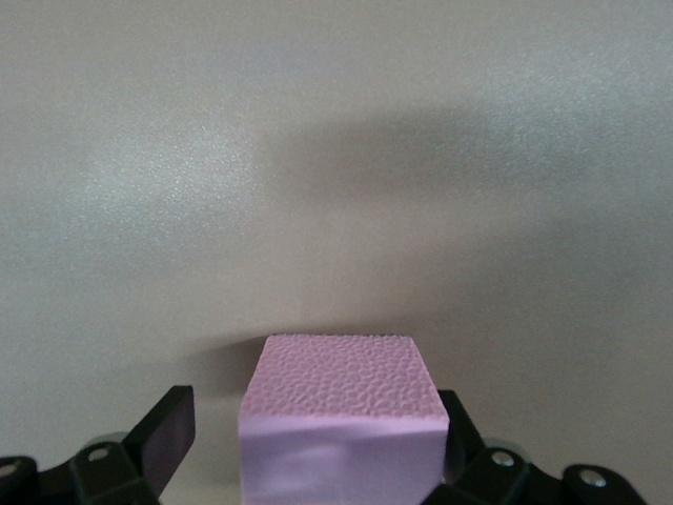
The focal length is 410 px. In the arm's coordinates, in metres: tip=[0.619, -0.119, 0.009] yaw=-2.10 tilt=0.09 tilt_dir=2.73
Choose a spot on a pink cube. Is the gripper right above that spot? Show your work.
Pink cube: at (342, 416)
Going straight down, the gripper lands at: (314, 411)
Gap right in the image ~ 0.012 m
Gap up in the image ~ 0.025 m
Image right, in the arm's axes = (cos(yaw), sin(yaw)) = (cos(-2.10), sin(-2.10)) = (-0.505, -0.863)
Image up, in the arm's axes = (-sin(yaw), cos(yaw)) = (0.863, -0.505)
Move = gap right * image right + gap up * image up = 0.012 * (-0.505, -0.863) + 0.025 * (0.863, -0.505) = (0.016, -0.023) m
Goal = tip + move = (0.619, -0.119) + (0.016, -0.023) = (0.635, -0.142) m
Distance to move = sqrt(0.016**2 + (-0.023)**2) = 0.028 m
Lined up (within 0.02 m)? 0.028 >= 0.02, so no
